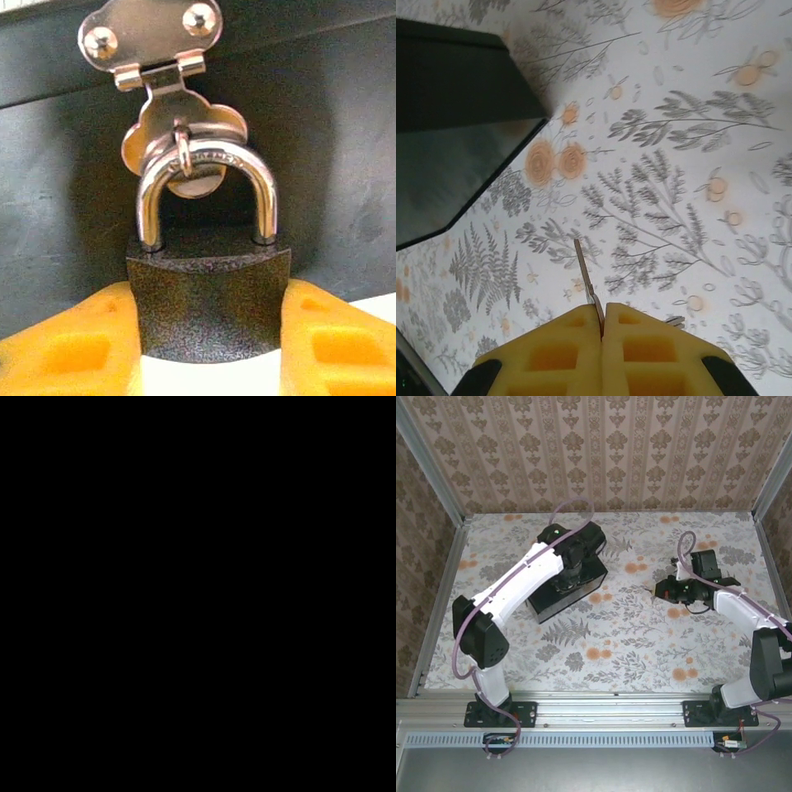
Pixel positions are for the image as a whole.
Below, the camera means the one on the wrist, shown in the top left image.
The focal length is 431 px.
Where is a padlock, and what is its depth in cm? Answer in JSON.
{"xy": [205, 303], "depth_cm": 7.5}
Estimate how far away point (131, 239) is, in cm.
8.0
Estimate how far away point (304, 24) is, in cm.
6.6
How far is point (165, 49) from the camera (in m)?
0.063
